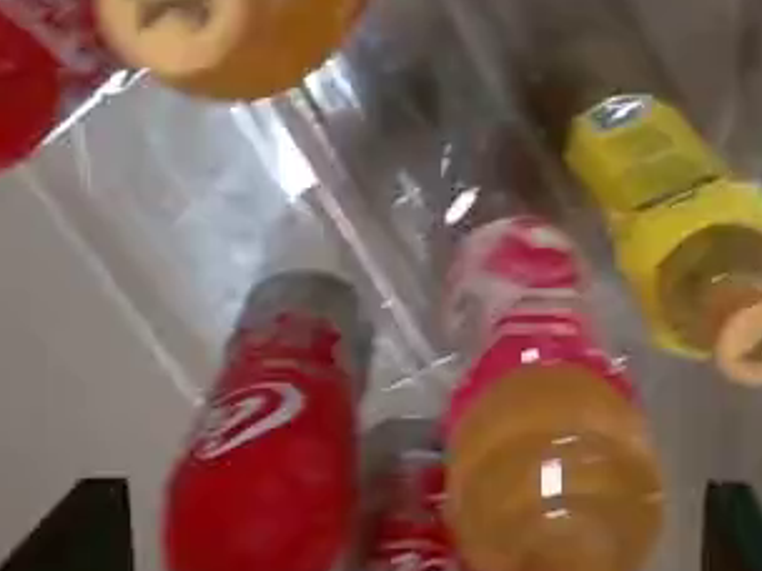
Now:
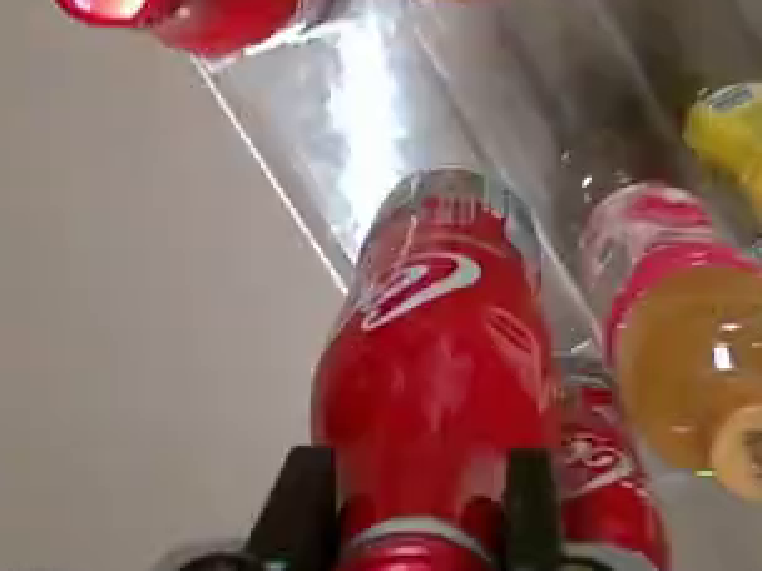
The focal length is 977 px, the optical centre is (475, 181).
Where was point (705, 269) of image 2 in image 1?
[548, 371]
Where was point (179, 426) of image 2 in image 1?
[30, 433]
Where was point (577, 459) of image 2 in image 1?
out of view
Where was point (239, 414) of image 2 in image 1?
[95, 420]
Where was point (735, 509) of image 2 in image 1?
hidden
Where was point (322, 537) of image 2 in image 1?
on the gripper
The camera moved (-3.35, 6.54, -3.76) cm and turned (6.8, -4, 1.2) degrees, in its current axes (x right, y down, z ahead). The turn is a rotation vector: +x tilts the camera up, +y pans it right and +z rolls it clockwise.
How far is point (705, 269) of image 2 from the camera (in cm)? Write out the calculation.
Match in image 1: (548, 371)
Lens distortion: small
Without the rotation = (548, 371) rotated by (-6.8, 4, -1.2) degrees = (626, 494)
Parallax in y = 494 - 269 = 225 px
Pixels from centre = 494 - 181 = 313 px
Depth = (focal length × move down - pixels from centre × move ahead) / parallax = (977 × 6.54 - 313 × (-3.76)) / 225 = (6389.58 - (-1176.88)) / 225 = 7566.46 / 225 = 33.6 cm
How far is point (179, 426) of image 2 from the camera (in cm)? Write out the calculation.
Match in image 1: (30, 433)
Lens distortion: small
Without the rotation = (30, 433) rotated by (-6.8, 4, -1.2) degrees = (101, 561)
Parallax in y = 561 - 426 = 135 px
Pixels from centre = 561 - 181 = 380 px
Depth = (focal length × move down - pixels from centre × move ahead) / parallax = (977 × 6.54 - 380 × (-3.76)) / 135 = (6389.58 - (-1428.8)) / 135 = 7818.38 / 135 = 57.9 cm
